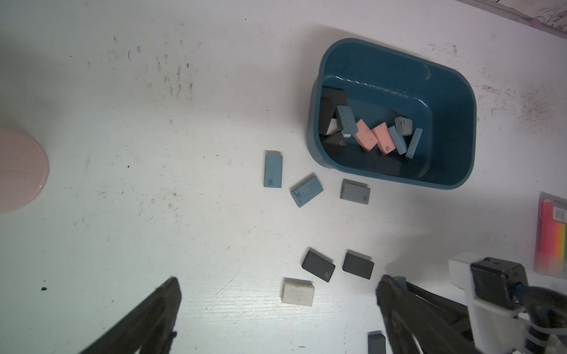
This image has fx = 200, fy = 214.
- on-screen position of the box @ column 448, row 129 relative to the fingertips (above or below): above
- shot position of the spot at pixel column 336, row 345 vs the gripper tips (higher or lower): lower
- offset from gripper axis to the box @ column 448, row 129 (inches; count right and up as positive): 10.6, 0.2
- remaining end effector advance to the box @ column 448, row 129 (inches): 9.9
